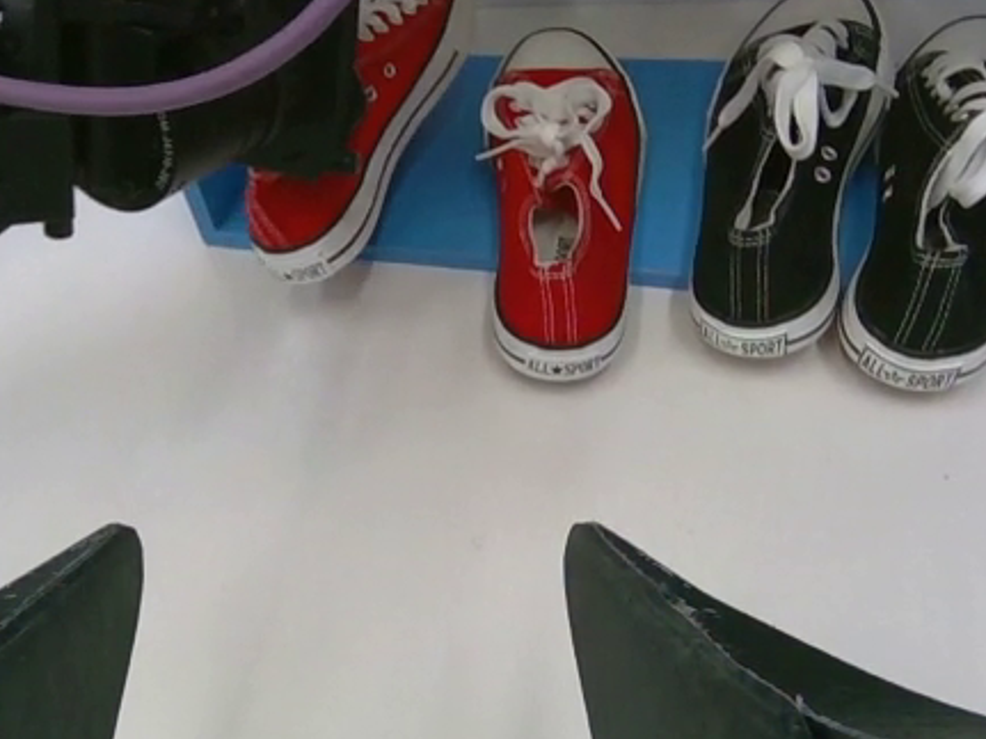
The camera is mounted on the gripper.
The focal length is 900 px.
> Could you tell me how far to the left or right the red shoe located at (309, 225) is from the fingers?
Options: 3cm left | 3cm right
3cm left
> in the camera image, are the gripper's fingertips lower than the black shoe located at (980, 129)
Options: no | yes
yes
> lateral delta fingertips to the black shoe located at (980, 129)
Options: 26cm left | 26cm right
26cm right
